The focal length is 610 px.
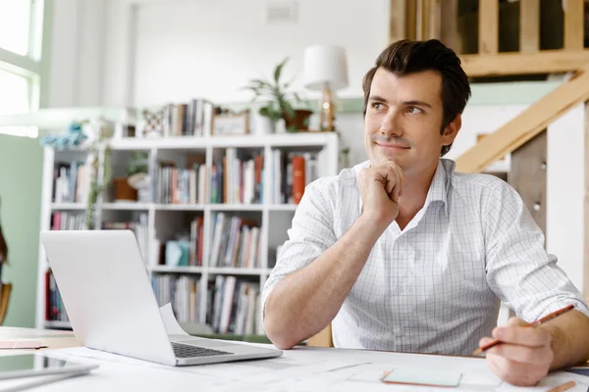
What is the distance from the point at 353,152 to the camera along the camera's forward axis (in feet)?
14.0

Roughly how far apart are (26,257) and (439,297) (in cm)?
388

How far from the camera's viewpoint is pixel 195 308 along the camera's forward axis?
3.89 metres

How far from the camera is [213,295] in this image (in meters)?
3.88

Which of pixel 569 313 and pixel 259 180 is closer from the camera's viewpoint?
pixel 569 313

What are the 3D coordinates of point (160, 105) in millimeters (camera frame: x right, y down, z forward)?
(-1063, -721, 4848)

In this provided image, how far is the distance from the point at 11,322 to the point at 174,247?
1.42 m

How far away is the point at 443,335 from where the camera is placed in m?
1.43

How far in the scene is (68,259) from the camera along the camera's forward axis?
1042 millimetres

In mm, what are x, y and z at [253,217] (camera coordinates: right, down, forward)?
(-274, 142, 4113)

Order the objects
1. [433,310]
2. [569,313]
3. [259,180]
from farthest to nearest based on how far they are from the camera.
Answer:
1. [259,180]
2. [433,310]
3. [569,313]

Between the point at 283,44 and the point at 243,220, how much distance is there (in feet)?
6.21

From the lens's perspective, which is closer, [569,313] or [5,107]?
[569,313]

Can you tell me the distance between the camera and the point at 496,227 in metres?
1.41

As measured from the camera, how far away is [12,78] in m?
4.62

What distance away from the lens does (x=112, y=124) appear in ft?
13.9

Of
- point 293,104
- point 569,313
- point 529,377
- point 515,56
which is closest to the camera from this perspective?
point 529,377

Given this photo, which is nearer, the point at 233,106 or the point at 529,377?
the point at 529,377

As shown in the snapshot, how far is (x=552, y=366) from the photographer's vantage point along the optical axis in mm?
950

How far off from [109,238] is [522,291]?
2.82 feet

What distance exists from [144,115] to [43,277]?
1309 millimetres

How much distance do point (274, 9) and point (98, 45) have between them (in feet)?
5.27

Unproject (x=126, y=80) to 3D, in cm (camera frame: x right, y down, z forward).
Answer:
(-149, -102, 540)
